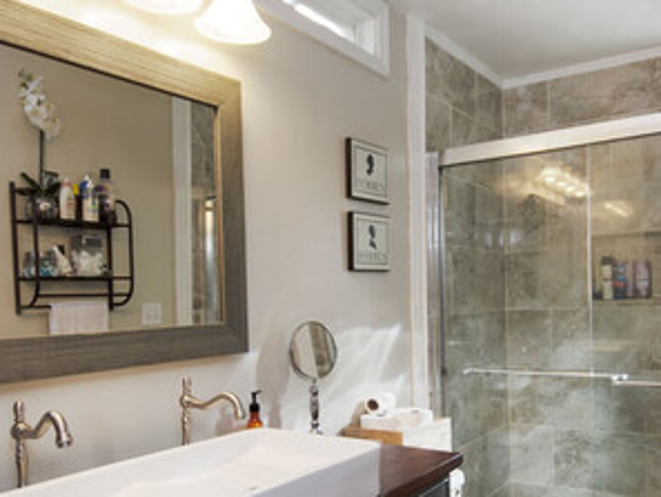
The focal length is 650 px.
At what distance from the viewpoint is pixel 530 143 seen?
259 cm

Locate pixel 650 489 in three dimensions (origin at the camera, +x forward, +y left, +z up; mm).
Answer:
(2621, -1368, -1026)

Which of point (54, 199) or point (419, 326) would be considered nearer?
point (54, 199)

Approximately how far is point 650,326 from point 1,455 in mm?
2407

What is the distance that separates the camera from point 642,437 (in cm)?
263

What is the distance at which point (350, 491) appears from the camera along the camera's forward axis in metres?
1.27

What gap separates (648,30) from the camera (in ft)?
9.36

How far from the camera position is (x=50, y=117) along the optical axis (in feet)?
4.67

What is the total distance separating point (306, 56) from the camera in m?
2.14

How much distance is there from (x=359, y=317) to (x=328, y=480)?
43.4 inches

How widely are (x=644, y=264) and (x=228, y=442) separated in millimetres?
1971

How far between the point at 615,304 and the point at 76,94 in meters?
2.23

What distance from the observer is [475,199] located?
2.84 metres

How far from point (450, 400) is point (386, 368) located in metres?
0.44

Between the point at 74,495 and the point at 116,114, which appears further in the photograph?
the point at 116,114

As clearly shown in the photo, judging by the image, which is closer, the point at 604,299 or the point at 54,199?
the point at 54,199

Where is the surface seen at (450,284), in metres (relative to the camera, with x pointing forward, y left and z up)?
(2.74, -0.51, -0.16)

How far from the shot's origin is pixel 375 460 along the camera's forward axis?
4.38ft

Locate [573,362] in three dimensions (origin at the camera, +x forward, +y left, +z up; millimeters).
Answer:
(2778, -1068, -505)

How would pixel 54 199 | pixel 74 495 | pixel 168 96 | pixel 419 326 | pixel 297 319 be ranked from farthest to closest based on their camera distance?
pixel 419 326 > pixel 297 319 > pixel 168 96 > pixel 54 199 > pixel 74 495

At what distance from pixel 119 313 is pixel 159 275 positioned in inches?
5.7

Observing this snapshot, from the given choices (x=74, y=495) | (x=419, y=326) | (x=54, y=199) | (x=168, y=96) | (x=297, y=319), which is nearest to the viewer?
(x=74, y=495)

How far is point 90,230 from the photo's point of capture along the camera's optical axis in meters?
1.47
